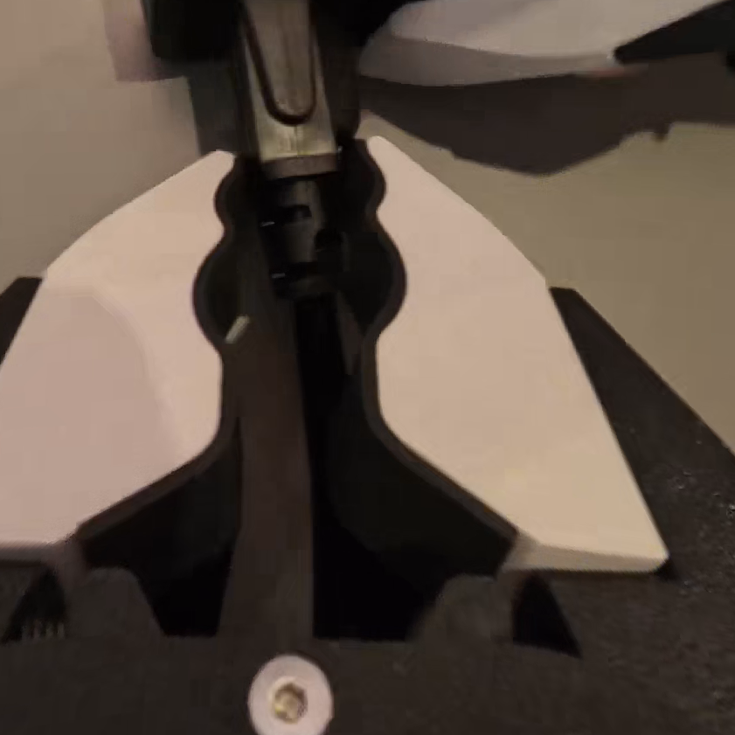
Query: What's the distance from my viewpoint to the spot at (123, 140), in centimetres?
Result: Approx. 13.9 cm
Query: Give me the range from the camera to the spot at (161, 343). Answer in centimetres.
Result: Approx. 8.3 cm
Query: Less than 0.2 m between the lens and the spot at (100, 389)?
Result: Yes
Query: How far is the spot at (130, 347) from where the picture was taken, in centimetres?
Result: Approx. 8.3 cm
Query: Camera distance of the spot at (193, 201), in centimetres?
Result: Approx. 10.5 cm
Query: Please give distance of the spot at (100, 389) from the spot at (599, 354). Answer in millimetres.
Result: Approx. 58 mm
